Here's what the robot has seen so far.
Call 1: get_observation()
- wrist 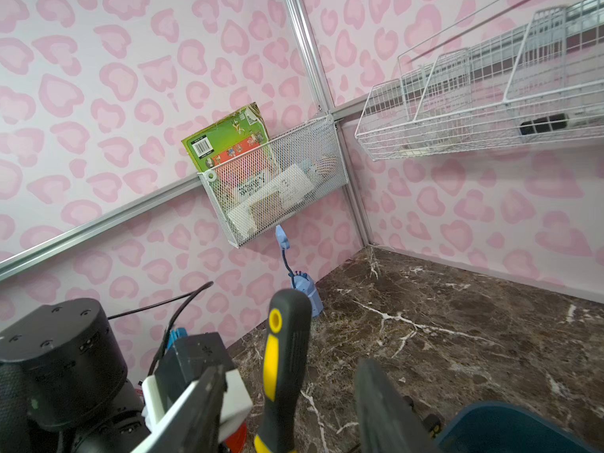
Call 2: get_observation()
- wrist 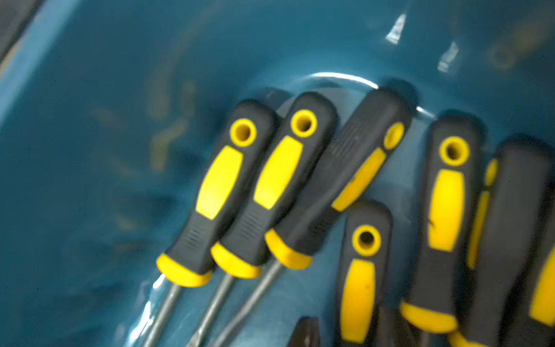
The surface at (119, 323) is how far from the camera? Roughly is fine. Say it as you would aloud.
Twelve centimetres.
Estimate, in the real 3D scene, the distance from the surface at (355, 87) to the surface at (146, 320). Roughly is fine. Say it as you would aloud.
Eleven centimetres.
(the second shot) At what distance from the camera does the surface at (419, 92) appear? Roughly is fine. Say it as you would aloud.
Ten centimetres.
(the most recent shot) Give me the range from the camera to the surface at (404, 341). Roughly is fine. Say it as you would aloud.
Eight centimetres.
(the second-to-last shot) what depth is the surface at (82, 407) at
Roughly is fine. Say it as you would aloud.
Sixteen centimetres.
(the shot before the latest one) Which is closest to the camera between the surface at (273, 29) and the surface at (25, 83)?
The surface at (25, 83).
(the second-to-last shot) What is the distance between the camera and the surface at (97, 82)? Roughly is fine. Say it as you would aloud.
Fifty-three centimetres.
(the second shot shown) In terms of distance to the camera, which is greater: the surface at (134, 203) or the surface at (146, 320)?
The surface at (146, 320).
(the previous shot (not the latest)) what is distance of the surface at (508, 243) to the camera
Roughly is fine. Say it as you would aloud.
Fifty-five centimetres.
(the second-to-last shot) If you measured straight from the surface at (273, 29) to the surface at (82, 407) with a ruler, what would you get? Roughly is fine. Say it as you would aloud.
Seventy-nine centimetres.
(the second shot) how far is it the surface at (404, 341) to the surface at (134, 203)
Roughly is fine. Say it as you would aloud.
Eight centimetres.
